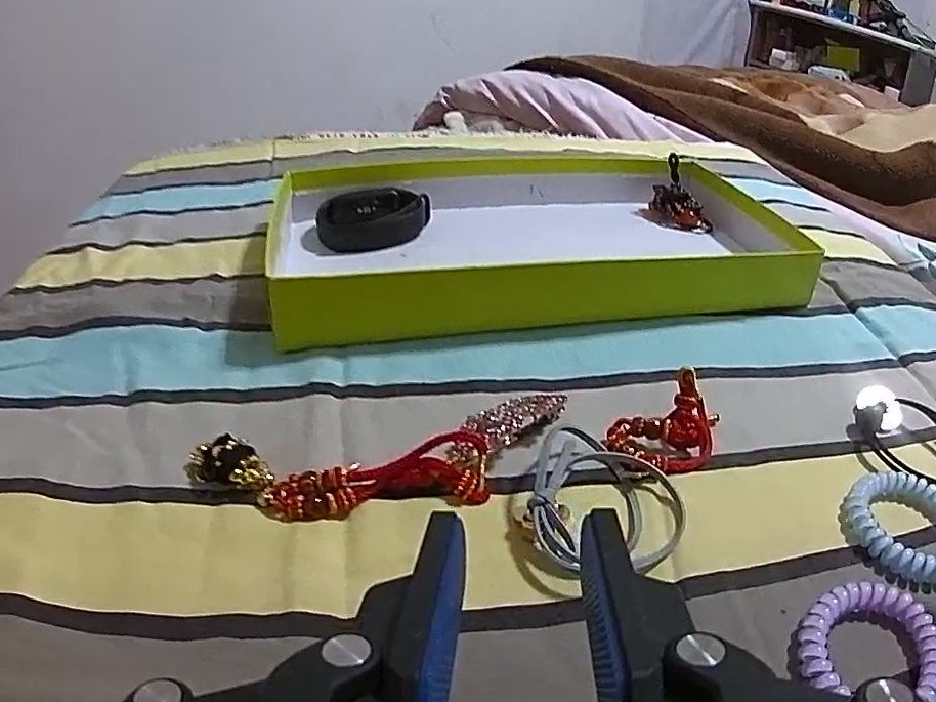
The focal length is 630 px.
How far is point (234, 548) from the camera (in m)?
0.173
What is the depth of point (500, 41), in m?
1.517
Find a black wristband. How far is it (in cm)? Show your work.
Pixel: (366, 218)
Opposite edges: (315, 225), (429, 213)
Size in pixels = sqrt((429 - 315)**2 + (225 - 213)**2) = 115 px
Actual size ~ 6.4 cm
Distance from the camera = focal length * actual size / size in pixels = 630 * 6.4 / 115 = 35.1 cm
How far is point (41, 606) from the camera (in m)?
0.139
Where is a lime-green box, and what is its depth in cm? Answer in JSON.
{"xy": [548, 237], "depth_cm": 36.4}
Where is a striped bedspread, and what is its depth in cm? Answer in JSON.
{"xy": [30, 556], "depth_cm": 15.2}
